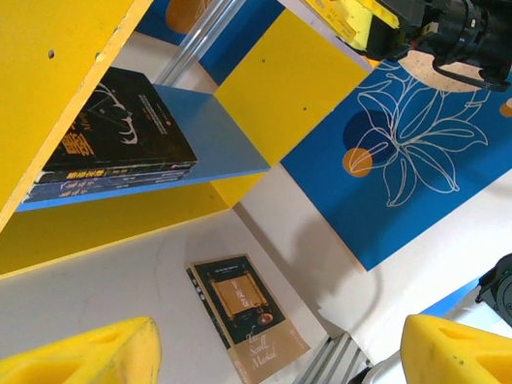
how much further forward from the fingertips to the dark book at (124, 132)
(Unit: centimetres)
Still 32.9 cm.

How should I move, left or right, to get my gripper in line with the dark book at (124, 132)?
Left, judging by the image.

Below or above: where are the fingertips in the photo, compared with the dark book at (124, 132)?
In the photo, the fingertips are below the dark book at (124, 132).

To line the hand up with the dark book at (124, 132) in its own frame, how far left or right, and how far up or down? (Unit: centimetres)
You'd move 16.7 cm to the left and 4.8 cm down.

